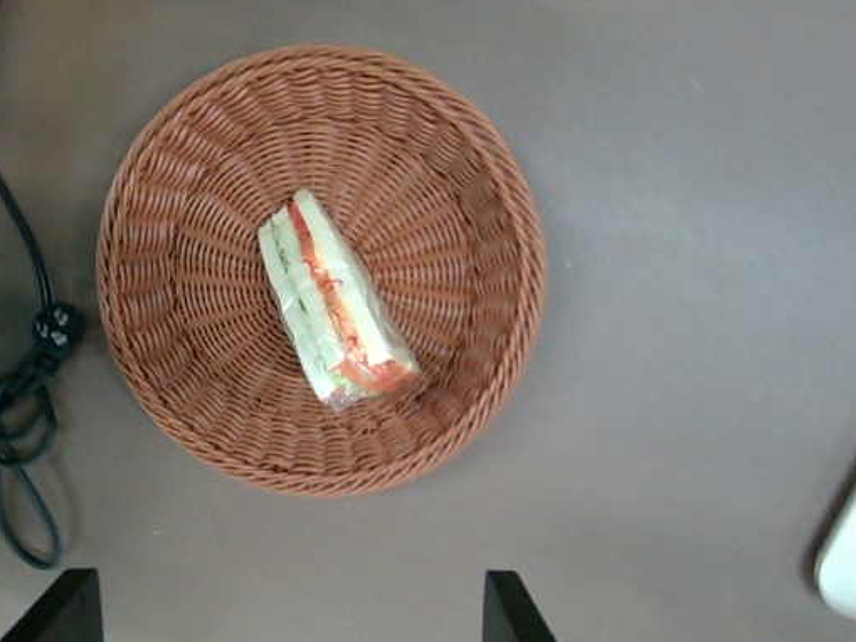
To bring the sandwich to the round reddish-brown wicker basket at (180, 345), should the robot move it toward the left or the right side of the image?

left

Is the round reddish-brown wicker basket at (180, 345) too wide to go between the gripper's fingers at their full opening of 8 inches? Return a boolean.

true

